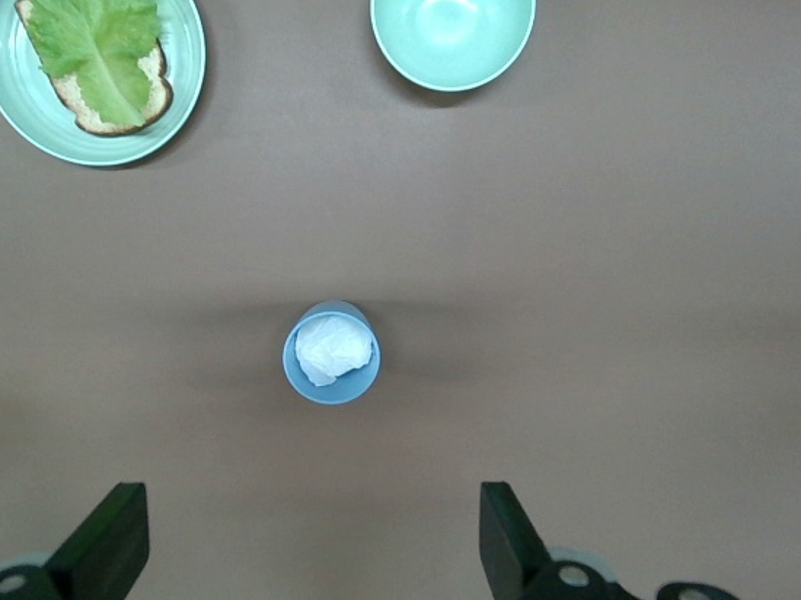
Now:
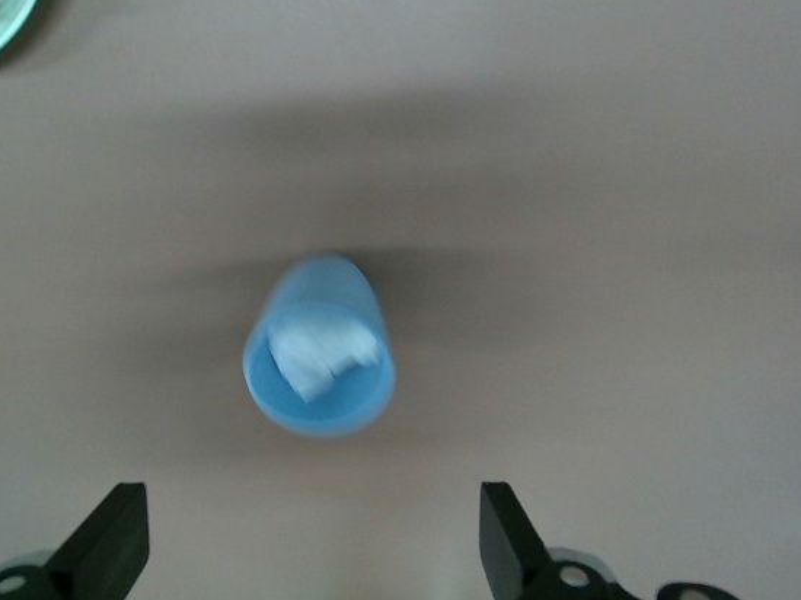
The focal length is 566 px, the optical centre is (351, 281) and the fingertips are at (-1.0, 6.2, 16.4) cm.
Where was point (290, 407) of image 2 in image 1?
[306, 383]
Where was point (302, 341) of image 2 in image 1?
[320, 338]
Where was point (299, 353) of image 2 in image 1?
[315, 350]
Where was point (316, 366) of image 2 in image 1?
[326, 362]
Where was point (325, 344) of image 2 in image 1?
[334, 341]
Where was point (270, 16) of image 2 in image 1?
[315, 146]
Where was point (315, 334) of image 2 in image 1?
[329, 333]
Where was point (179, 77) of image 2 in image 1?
[255, 176]
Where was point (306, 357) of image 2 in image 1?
[321, 351]
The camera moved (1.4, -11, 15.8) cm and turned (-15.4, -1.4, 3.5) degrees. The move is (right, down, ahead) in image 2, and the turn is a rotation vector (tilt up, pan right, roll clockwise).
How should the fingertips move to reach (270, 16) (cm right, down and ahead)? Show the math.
Match in image 1: (315, 146)
Lens distortion: small
With the camera's turn undone = (315, 146) rotated by (15.4, 1.4, -3.5) degrees = (312, -27)
Parallax in y = -27 - 16 = -43 px
Pixels from centre = -27 - 281 = -308 px
Depth = (focal length · move down - pixels from centre · move ahead) / parallax = (566 · (-11) - (-308) · 15.8) / (-43) = (-6226 - (-4866.4)) / (-43) = -1359.6 / (-43) = 31.6 cm
Right of the camera = (x - centre x) · depth / focal length = (270 - 351) · 31.6 / 566 = -4.5 cm
Down from the camera = (y - centre y) · depth / focal length = (16 - 281) · 31.6 / 566 = -14.8 cm
Offset = (right, down, depth) - fingertips = (-4.5, -14.8, 31.6) - (-1.0, 6.2, 16.4) = (-3.5, -21.0, 15.2) cm
Is that point where the fingertips would close? no
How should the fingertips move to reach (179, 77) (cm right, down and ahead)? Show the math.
Match in image 1: (255, 176)
Lens distortion: small
With the camera's turn undone = (255, 176) rotated by (15.4, 1.4, -3.5) degrees = (249, 13)
Parallax in x = 249 - 179 = 70 px
Pixels from centre = 249 - 351 = -102 px
Depth = (focal length · move right - pixels from centre · move ahead) / parallax = (566 · 1.4 - (-102) · 15.8) / 70 = (792.4 - (-1611.6)) / 70 = 2404 / 70 = 34.3 cm
Right of the camera = (x - centre x) · depth / focal length = (179 - 351) · 34.3 / 566 = -10.4 cm
Down from the camera = (y - centre y) · depth / focal length = (77 - 281) · 34.3 / 566 = -12.4 cm
Offset = (right, down, depth) - fingertips = (-10.4, -12.4, 34.3) - (-1.0, 6.2, 16.4) = (-9.4, -18.6, 17.9) cm
Is that point where the fingertips would close? no
